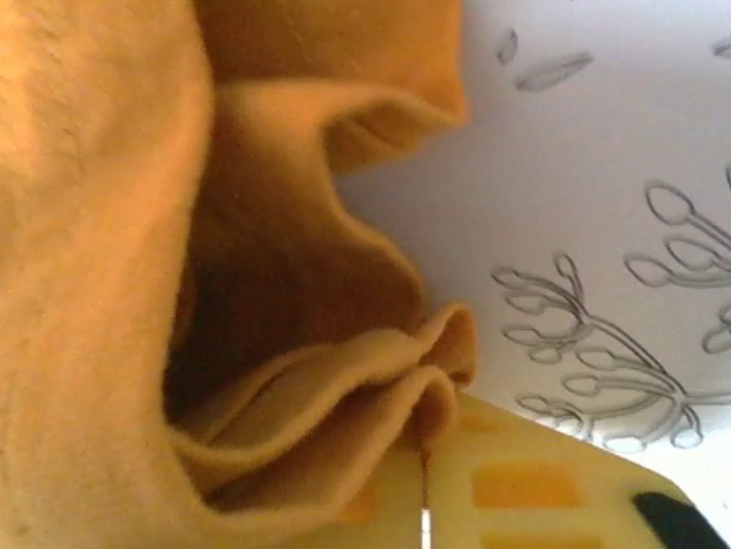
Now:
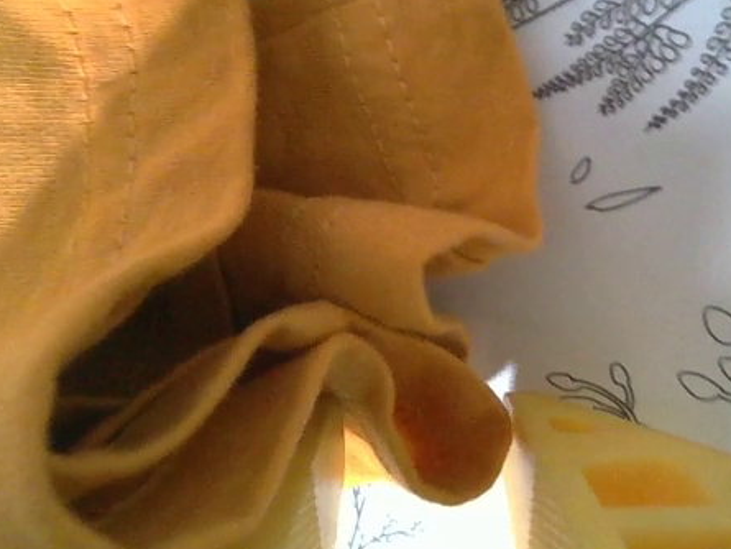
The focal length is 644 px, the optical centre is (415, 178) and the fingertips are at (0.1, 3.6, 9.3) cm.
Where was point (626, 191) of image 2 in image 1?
[556, 65]
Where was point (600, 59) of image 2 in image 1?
out of view
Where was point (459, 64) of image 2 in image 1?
out of view
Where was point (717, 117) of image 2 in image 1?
out of view
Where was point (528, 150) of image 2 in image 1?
[449, 28]
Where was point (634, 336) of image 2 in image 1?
[578, 221]
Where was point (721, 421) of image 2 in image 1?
[673, 308]
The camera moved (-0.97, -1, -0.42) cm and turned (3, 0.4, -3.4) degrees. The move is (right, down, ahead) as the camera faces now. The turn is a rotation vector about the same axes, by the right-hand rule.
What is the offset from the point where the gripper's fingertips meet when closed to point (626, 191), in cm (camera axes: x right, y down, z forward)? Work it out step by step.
Match in image 1: (556, 65)
Lens distortion: small
With the camera's turn undone = (556, 65) rotated by (-3, -0.4, 3.4) degrees = (556, 108)
Disparity in y = 108 − 191 = -83 px
Pixels from centre = 108 − 178 = -70 px
Depth = (focal length × move down − pixels from centre × move ahead) / disparity = (644 × (-1) − (-70) × (-0.42)) / (-83) = (-644 − 29.4) / (-83) = -673.4 / (-83) = 8.1 cm
Right of the camera = (x − centre x) × depth / focal length = (626 − 415) × 8.1 / 644 = 2.7 cm
Down from the camera = (y − centre y) × depth / focal length = (191 − 178) × 8.1 / 644 = 0.2 cm
Offset = (right, down, depth) − fingertips = (2.7, 0.2, 8.1) − (0.1, 3.6, 9.3) = (2.6, -3.4, -1.2) cm
Between the fingers? no
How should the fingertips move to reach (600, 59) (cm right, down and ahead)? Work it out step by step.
Match in image 1: out of view, so can't triangulate
Depth ≈ 7.7 cm
Right of the camera = (x − centre x) × depth / focal length = (600 − 415) × 7.7 / 644 = 2.2 cm
Down from the camera = (y − centre y) × depth / focal length = (59 − 178) × 7.7 / 644 = -1.4 cm
Offset = (right, down, depth) − fingertips = (2.2, -1.4, 7.7) − (0.1, 3.6, 9.3) = (2.1, -5.0, -1.6) cm
Between the fingers? no
